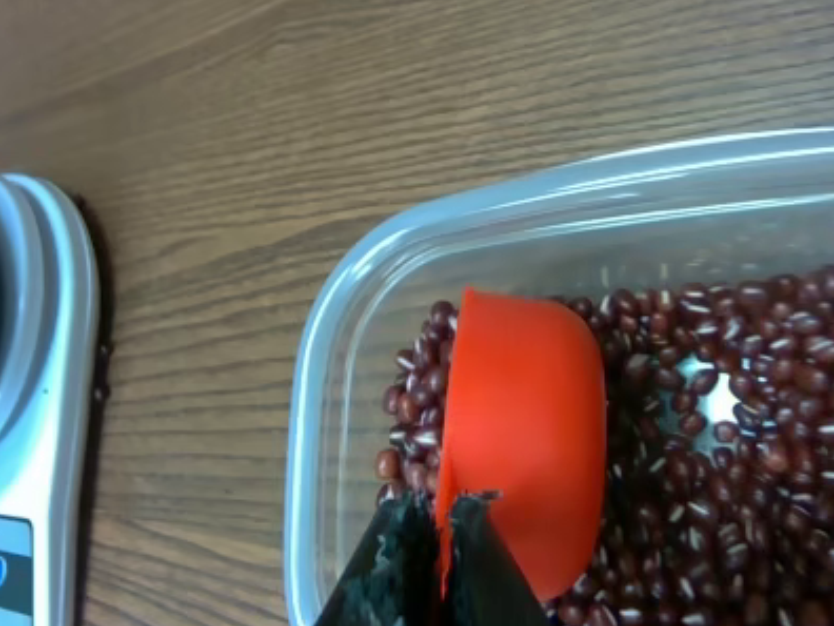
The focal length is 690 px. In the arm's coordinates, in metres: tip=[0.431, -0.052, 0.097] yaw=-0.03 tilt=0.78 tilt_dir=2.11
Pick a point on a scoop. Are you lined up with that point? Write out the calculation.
Scoop: pixel (525, 435)
Going straight down, the gripper lands at: (534, 514)
Offset right in the image ≈ 0.001 m
Offset up in the image ≈ 0.014 m
Image right, in the arm's axes = (cos(yaw), sin(yaw)) = (cos(-0.03), sin(-0.03)) = (1.000, -0.030)
Image up, in the arm's axes = (-sin(yaw), cos(yaw)) = (0.030, 1.000)
Move = offset right * image right + offset up * image up = 0.001 * (1.000, -0.030) + 0.014 * (0.030, 1.000) = (0.001, 0.014) m
New position = tip + move = (0.431, -0.052) + (0.001, 0.014) = (0.432, -0.038) m
Distance to move = sqrt(0.001^2 + 0.014^2) = 0.014 m
Lined up (within 0.02 m)? 0.014 < 0.02, so yes
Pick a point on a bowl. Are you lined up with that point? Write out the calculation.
Bowl: pixel (731, 207)
Going straight down, the gripper lands at: (534, 514)
Offset right in the image ≈ 0.036 m
Offset up in the image ≈ 0.053 m
Image right, in the arm's axes = (cos(yaw), sin(yaw)) = (cos(-0.03), sin(-0.03)) = (1.000, -0.030)
Image up, in the arm's axes = (-sin(yaw), cos(yaw)) = (0.030, 1.000)
Move = offset right * image right + offset up * image up = 0.036 * (1.000, -0.030) + 0.053 * (0.030, 1.000) = (0.038, 0.052) m
New position = tip + move = (0.431, -0.052) + (0.038, 0.052) = (0.469, 0.000) m
Distance to move = sqrt(0.038^2 + 0.052^2) = 0.064 m
Lined up (within 0.02 m)? 0.064 >= 0.02, so no
